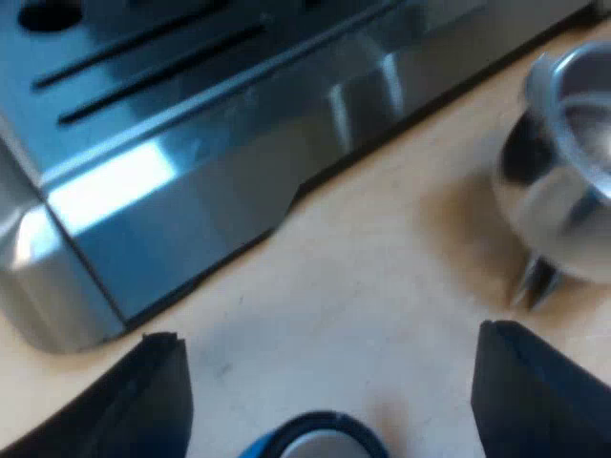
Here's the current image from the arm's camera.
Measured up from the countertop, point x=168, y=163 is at 54 mm.
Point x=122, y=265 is 37 mm above the countertop.
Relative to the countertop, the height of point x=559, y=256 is 40 mm.
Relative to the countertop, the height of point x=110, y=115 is 58 mm.
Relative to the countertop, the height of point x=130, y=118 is 58 mm.
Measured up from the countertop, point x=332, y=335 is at 0 mm.
